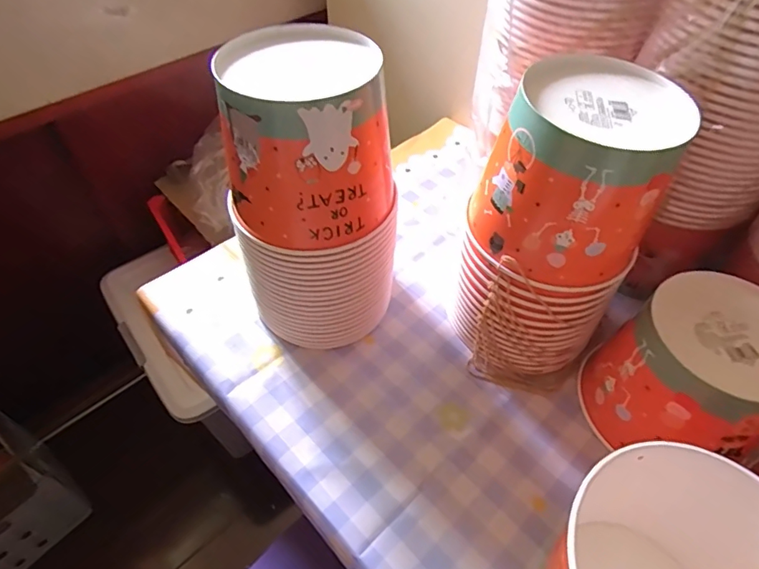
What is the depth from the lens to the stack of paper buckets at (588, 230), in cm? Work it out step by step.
Edges: (630, 62), (481, 371)
Physical size across the line of sight ≈ 32.7 cm
Apparent size = √((630 - 481)² + (371 - 62)²) = 343 px
Focal length ≈ 490 px
Distance from the camera = focal length · physical size / apparent size = 490 · 32.7 / 343 = 46.7 cm
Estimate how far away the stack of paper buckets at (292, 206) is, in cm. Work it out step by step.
Edges: (294, 24), (324, 349)
Physical size across the line of sight ≈ 32.4 cm
Apparent size = √((324 - 294)² + (349 - 24)²) = 326 px
Distance from the camera = focal length · physical size / apparent size = 490 · 32.4 / 326 = 48.7 cm
